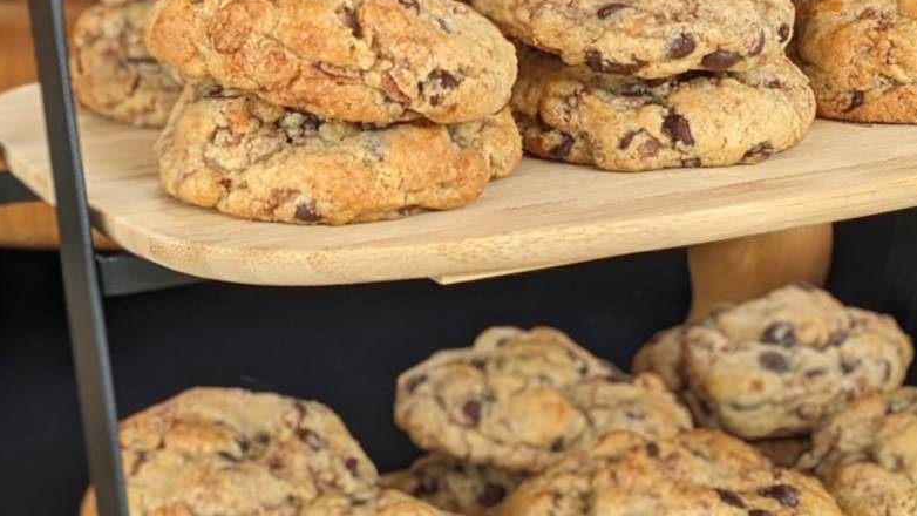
[INFO] sensor-to-cookie with chocolate chips at (335, 31) distance: 514 millimeters.
[INFO] camera depth of the cookie on lower tier at (323, 161): 515 millimeters.
[INFO] depth of the surface at (830, 69): 569 millimeters.
[INFO] depth of the surface at (657, 138): 534 millimeters.
[INFO] the surface at (129, 273) depth value: 525 millimeters.
[INFO] the surface at (142, 93) z distance from camera: 596 millimeters.
[INFO] dist the cookie with chocolate chips at (335, 31) to the cookie on lower tier at (323, 161): 33 millimeters.
